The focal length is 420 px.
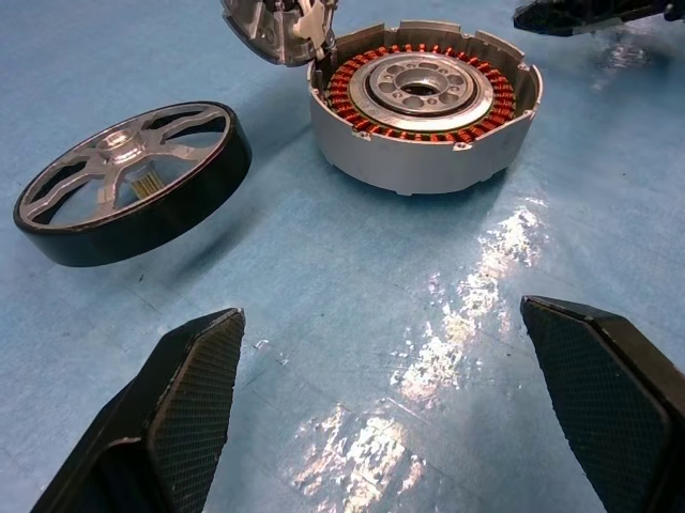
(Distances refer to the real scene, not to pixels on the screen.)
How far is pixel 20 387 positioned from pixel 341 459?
0.10 m

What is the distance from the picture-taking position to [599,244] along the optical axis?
16.1cm

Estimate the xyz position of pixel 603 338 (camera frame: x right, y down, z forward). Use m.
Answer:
(0.046, 0.014, 0.074)

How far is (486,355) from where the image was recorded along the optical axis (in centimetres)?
13.5

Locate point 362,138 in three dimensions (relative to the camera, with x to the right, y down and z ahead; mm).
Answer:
(7, -43, 147)

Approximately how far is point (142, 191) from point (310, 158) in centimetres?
7.2

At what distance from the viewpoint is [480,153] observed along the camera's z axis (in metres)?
0.15

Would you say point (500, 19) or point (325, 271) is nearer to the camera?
point (325, 271)

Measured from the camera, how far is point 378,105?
6.35 inches

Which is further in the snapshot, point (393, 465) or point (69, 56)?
point (69, 56)

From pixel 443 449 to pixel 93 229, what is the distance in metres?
0.12

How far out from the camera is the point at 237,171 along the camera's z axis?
0.14 meters

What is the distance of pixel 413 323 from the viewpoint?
14.0 centimetres

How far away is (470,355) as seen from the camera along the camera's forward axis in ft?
0.44

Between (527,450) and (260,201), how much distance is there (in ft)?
0.42

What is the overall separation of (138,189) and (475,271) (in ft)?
0.40

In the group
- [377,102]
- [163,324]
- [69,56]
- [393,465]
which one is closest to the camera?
[393,465]

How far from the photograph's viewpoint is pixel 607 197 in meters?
0.18

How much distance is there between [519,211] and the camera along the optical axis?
170mm

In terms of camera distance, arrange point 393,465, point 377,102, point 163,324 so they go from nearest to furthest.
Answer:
point 393,465 → point 163,324 → point 377,102

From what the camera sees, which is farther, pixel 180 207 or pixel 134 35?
pixel 134 35

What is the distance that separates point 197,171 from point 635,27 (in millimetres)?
282

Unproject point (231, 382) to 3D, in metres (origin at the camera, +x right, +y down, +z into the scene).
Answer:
(-0.026, 0.029, 0.099)
